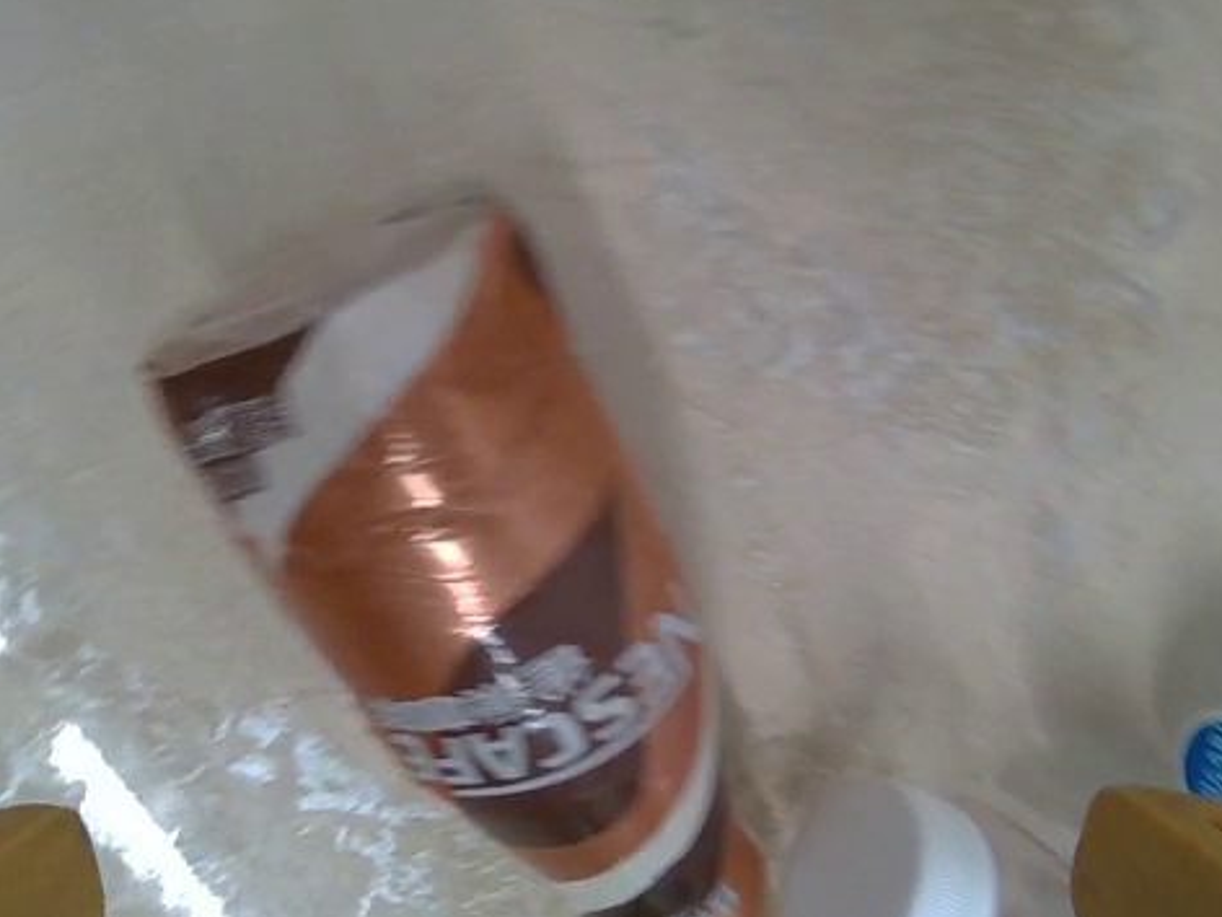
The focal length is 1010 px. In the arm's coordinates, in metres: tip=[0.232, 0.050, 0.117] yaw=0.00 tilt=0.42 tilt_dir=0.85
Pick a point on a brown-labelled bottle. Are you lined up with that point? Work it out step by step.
Brown-labelled bottle: at (477, 638)
Spot straight below the gripper: (482, 684)
Offset right in the picture: about -0.001 m
Offset up in the picture: about 0.006 m
Picture right, in the arm's axes = (cos(yaw), sin(yaw)) = (cos(0.00), sin(0.00)) = (1.000, 0.000)
Picture up, in the arm's axes = (-sin(yaw), cos(yaw)) = (0.000, 1.000)
Move = offset right * picture right + offset up * picture up = -0.001 * (1.000, 0.000) + 0.006 * (0.000, 1.000) = (-0.001, 0.006) m
Target = tip + move = (0.232, 0.050) + (-0.001, 0.006) = (0.231, 0.056) m
Distance to move = sqrt((-0.001)^2 + 0.006^2) = 0.006 m
Lined up (within 0.02 m)? 0.006 < 0.02, so yes
